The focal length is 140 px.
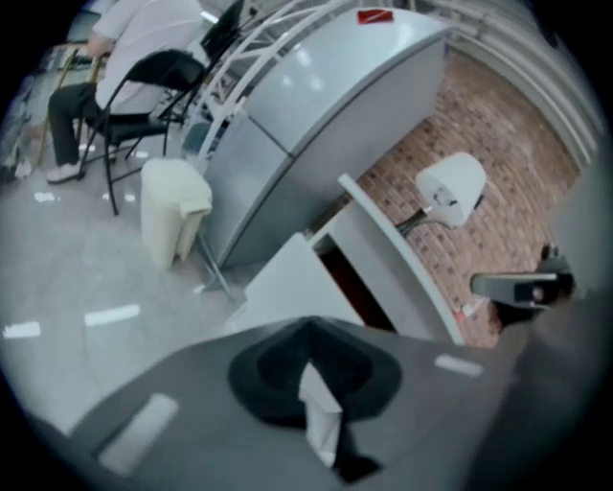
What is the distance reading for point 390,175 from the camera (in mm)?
736

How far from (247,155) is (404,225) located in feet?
2.000

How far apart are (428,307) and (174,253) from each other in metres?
0.881

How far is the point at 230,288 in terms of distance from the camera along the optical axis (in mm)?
713

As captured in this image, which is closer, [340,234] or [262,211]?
[340,234]

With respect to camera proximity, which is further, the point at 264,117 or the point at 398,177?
the point at 398,177

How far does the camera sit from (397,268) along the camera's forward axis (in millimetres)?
215

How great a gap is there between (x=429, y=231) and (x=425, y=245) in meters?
0.082

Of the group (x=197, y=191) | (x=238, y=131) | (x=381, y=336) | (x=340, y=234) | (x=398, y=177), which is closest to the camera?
(x=381, y=336)

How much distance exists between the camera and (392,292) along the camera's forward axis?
0.220 meters

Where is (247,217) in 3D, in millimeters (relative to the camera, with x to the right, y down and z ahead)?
(-225, -103, 516)

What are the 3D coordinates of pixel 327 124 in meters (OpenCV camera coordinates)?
(0.060, -0.369, 0.366)

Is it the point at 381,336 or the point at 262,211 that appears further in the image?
the point at 262,211

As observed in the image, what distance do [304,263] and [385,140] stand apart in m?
0.770

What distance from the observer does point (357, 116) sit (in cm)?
37.9

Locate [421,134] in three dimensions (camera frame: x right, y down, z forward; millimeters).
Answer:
(686, -660, 603)

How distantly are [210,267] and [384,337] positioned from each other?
2.715 ft

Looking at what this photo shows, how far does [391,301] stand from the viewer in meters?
0.221

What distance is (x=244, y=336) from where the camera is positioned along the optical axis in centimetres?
7.0

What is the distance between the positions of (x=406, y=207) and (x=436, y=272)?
0.404 m

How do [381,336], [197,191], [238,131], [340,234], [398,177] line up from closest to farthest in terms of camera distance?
1. [381,336]
2. [340,234]
3. [197,191]
4. [238,131]
5. [398,177]

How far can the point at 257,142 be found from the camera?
446 millimetres

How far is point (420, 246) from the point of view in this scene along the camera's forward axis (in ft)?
2.234
